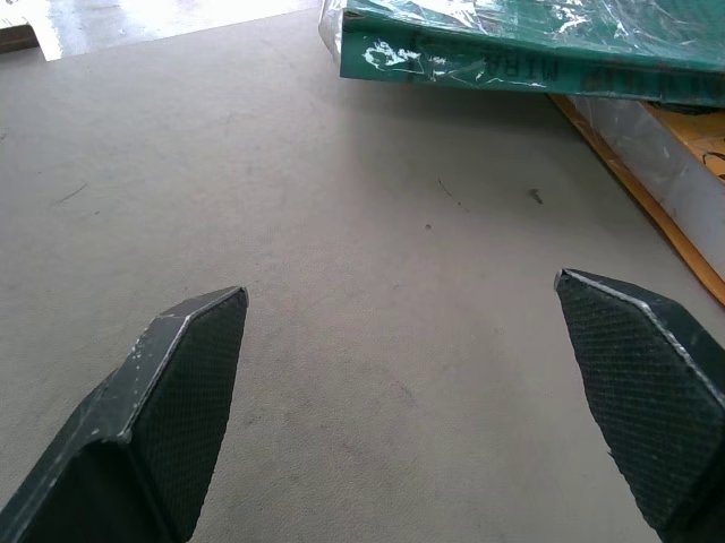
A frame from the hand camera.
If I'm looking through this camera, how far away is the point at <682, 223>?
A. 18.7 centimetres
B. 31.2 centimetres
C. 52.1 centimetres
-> A
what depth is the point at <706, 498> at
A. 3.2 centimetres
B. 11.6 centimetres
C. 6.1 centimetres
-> C
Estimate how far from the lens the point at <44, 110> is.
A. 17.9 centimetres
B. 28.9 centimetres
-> A
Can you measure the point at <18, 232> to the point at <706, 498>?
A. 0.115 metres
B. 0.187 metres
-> B
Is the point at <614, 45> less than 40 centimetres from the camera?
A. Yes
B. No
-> A
